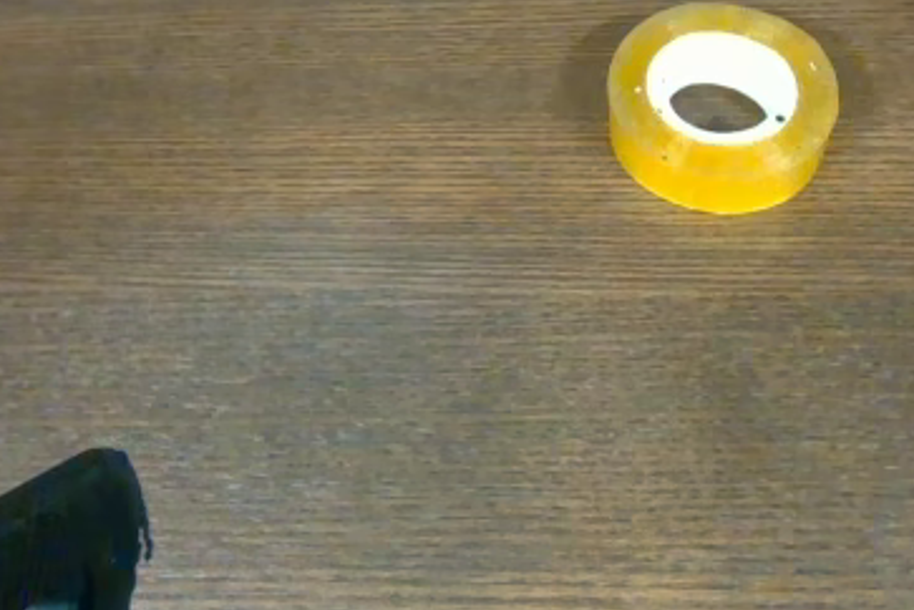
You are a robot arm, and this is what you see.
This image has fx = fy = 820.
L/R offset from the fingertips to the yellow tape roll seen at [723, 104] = Right by 4.6cm.
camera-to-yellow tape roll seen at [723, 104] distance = 22.2cm.
